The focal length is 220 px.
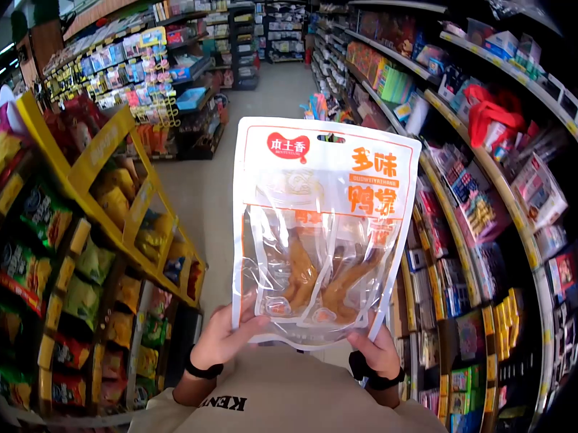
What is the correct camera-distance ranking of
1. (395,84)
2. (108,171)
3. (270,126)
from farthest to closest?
(395,84) > (108,171) > (270,126)

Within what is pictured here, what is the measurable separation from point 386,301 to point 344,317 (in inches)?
2.18

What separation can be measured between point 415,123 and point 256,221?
1127 mm

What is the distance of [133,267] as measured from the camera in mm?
668

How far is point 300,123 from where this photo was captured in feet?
0.68

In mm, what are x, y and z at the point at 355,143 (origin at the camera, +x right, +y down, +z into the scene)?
(68, -73, 209)

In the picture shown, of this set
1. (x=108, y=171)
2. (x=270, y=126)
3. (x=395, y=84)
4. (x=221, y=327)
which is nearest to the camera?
(x=270, y=126)

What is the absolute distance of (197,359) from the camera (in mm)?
227

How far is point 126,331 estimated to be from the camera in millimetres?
567

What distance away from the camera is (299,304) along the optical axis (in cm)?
23.3

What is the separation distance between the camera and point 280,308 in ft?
0.77

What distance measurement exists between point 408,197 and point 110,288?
79.0 centimetres

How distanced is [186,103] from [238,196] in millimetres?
1917

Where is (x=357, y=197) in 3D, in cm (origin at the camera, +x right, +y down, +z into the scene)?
(6.8, -1.9, 21.1)

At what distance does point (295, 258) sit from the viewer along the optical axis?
224 mm

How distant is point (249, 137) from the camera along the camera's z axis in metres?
0.21

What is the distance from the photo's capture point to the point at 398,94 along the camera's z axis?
1215 mm

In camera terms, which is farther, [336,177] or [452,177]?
[452,177]

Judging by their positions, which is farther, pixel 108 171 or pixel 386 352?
pixel 108 171

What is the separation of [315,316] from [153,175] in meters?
0.81

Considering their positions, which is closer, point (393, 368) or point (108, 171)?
point (393, 368)

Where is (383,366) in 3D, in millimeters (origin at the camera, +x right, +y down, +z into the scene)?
(139, 212, 240)

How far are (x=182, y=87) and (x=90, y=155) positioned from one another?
1684 mm
